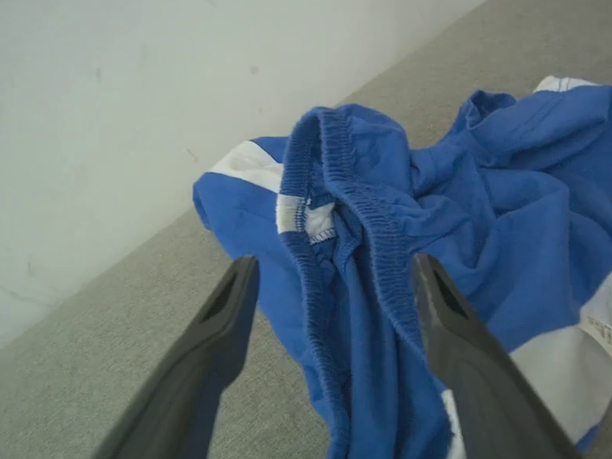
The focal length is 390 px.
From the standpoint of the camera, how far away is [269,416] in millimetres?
204

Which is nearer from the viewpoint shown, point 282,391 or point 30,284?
point 282,391

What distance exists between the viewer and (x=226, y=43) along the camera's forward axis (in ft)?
1.41

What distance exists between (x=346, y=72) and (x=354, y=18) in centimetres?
6.8

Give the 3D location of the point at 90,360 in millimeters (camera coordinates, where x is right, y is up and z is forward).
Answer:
(-155, -94, 300)

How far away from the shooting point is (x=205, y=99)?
1.462 feet

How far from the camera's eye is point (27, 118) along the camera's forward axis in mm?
377

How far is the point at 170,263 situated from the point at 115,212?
0.16 m

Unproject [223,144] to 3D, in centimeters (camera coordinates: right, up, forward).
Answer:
(-10.0, 10.5, 48.1)

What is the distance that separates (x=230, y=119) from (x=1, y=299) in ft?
1.02

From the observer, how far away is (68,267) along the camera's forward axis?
18.05 inches

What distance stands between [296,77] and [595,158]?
1.237 ft

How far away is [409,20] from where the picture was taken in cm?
52.3

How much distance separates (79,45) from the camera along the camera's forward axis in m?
0.37

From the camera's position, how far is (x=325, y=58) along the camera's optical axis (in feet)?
1.61

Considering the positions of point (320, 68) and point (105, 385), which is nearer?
point (105, 385)

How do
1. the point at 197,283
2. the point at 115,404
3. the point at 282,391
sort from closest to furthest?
the point at 282,391
the point at 115,404
the point at 197,283

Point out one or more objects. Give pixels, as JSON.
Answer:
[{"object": "waistband", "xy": [351, 197]}]
